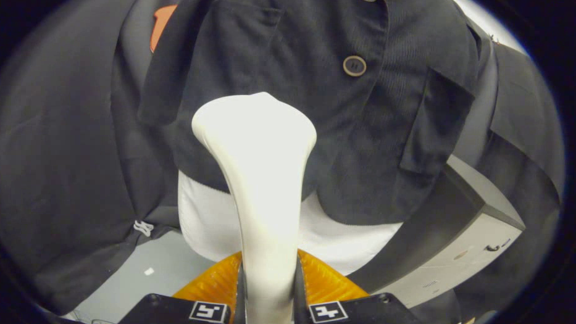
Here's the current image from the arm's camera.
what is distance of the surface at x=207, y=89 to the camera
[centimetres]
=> roughly 18.4 cm
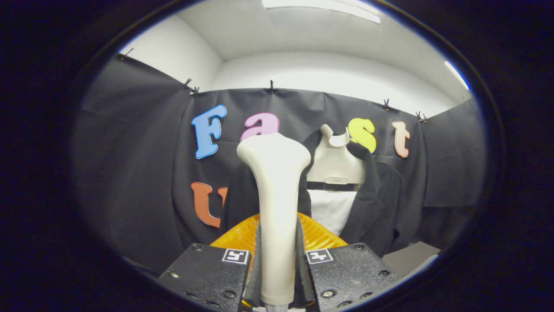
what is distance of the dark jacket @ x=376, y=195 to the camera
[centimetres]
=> roughly 21.3 cm
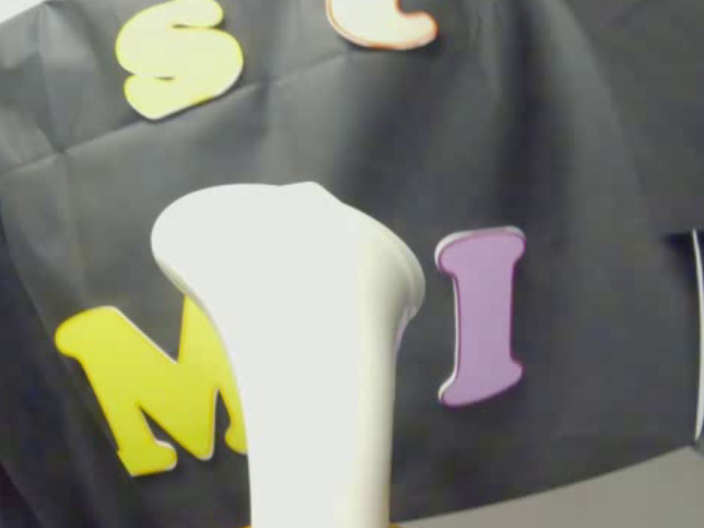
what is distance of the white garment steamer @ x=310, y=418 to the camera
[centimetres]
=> roughly 11.4 cm
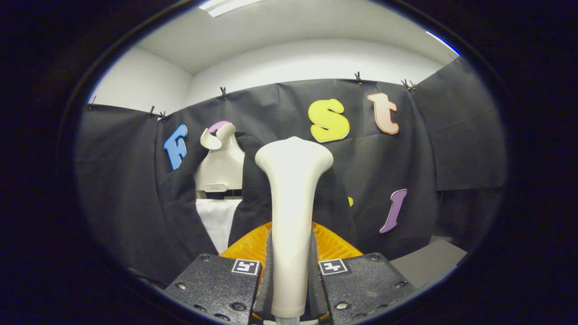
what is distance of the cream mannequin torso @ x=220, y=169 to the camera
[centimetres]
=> roughly 21.8 cm
